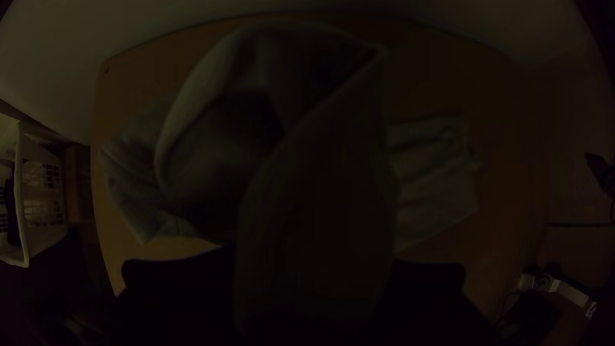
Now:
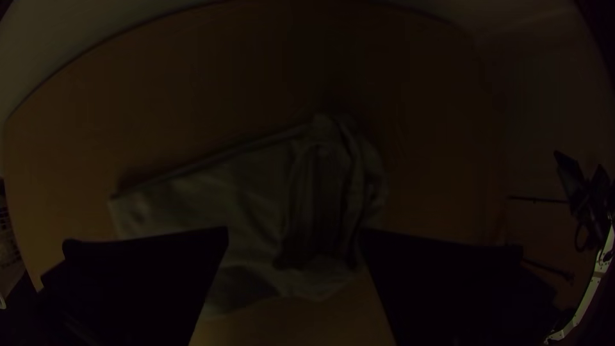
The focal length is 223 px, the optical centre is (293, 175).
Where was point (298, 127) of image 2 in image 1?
[434, 119]
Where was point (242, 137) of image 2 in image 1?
[403, 118]
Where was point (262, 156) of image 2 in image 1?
[417, 134]
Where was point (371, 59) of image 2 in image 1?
[466, 81]
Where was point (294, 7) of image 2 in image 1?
[417, 34]
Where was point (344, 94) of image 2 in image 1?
[455, 103]
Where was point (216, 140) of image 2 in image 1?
[386, 116]
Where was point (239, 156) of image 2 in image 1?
[403, 130]
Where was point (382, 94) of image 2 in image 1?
[475, 108]
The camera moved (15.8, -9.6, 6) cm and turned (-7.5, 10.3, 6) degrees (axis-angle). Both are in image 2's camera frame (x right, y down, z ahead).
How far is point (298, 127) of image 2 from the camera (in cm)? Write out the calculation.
In image 1: (434, 119)
Lens distortion: too large to triangulate
Estimated depth ≈ 26.4 cm
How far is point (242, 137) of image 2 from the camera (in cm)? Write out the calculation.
In image 1: (403, 118)
Lens distortion: too large to triangulate
Estimated depth ≈ 24.7 cm
